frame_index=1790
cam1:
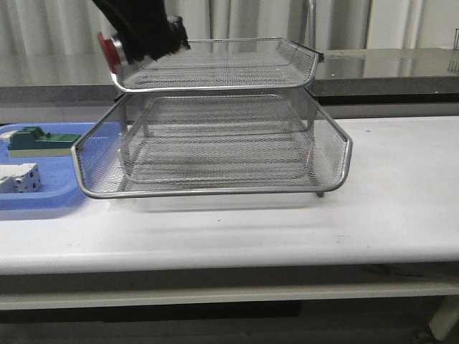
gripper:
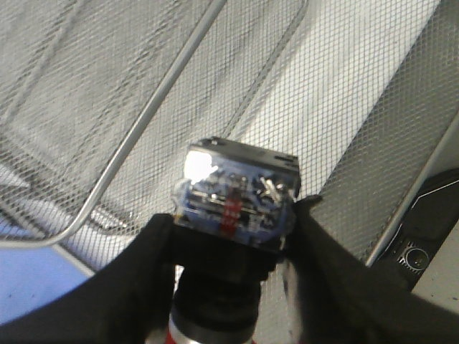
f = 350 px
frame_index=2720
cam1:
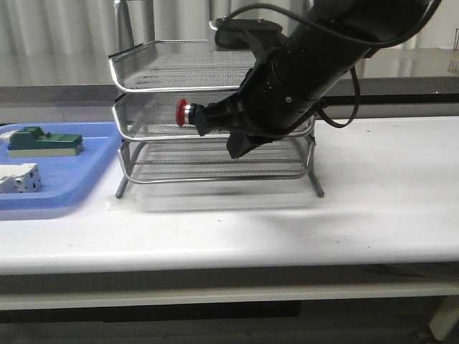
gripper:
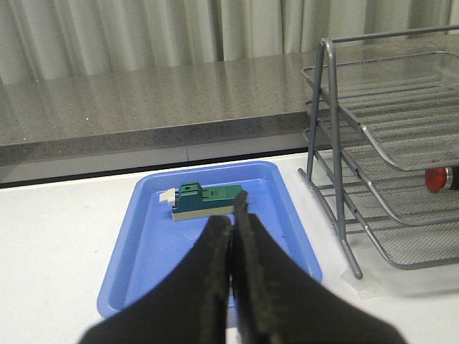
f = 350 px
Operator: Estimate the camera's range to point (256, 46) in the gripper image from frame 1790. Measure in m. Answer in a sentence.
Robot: From where the picture was taken, point (256, 46) in the gripper image from frame 1790 is about 0.343 meters away.
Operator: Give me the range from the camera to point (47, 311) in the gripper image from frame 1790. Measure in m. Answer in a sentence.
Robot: From the lens, point (47, 311) in the gripper image from frame 1790 is about 0.064 meters away.
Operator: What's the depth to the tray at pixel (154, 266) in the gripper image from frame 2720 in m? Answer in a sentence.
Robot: The z-distance from the camera to the tray at pixel (154, 266) in the gripper image from frame 2720 is 0.486 meters.
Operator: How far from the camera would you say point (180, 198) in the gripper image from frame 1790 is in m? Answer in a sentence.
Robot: From where the picture was taken, point (180, 198) in the gripper image from frame 1790 is about 0.110 meters away.
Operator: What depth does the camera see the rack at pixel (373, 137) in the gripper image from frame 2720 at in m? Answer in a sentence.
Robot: The estimated depth of the rack at pixel (373, 137) in the gripper image from frame 2720 from the camera is 0.364 meters.
